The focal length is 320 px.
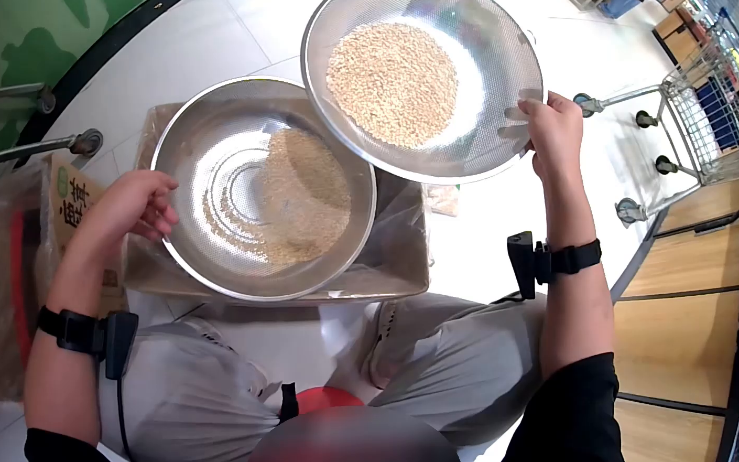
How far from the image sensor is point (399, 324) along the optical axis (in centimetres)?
69.2

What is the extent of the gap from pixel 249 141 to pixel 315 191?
0.521 ft

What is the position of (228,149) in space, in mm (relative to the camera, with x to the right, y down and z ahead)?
(-246, -149, 519)

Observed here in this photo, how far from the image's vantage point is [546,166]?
28.8 centimetres

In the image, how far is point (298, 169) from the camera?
58.6 cm

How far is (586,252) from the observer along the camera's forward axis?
0.266 meters

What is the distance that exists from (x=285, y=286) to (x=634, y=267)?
1312mm

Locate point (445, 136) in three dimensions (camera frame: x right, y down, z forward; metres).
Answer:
(0.099, -0.121, 0.392)

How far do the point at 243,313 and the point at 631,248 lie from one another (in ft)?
5.090

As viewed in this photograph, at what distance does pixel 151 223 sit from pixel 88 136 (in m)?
0.723

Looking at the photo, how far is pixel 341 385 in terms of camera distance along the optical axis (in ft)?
2.430

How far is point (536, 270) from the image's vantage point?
1.003 feet

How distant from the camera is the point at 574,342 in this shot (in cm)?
26.7

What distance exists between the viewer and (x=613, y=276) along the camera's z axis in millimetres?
1005

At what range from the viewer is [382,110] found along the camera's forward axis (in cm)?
38.0

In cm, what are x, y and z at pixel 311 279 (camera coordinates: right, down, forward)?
(-9.3, 7.7, 50.4)
